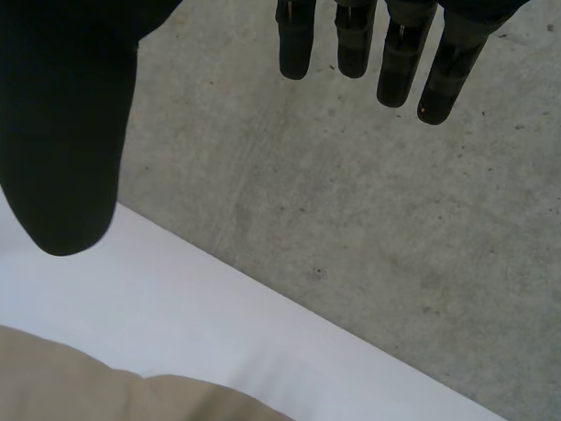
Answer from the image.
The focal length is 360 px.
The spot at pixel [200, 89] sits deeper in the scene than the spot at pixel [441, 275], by 9.7 centimeters.
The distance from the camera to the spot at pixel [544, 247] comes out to 57.2 centimeters.
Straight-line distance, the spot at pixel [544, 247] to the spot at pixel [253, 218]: 49.9 centimeters.
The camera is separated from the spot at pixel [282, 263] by 70.5 centimeters.
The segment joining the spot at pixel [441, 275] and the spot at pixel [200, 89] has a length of 57.4 centimeters.
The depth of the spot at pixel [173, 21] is 72.4 centimeters.
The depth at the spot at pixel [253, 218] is 71.4 centimeters.
